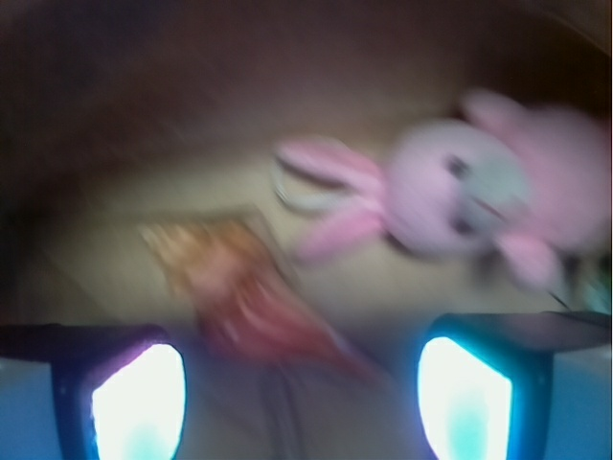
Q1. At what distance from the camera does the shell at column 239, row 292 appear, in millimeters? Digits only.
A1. 74

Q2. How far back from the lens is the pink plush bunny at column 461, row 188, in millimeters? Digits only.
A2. 77

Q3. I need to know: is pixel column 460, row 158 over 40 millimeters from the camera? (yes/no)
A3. yes

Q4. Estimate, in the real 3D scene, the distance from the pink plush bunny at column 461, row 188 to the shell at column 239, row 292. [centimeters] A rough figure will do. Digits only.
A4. 6

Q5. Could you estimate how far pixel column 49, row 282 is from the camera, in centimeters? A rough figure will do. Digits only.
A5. 10

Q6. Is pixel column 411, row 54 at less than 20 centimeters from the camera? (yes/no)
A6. yes

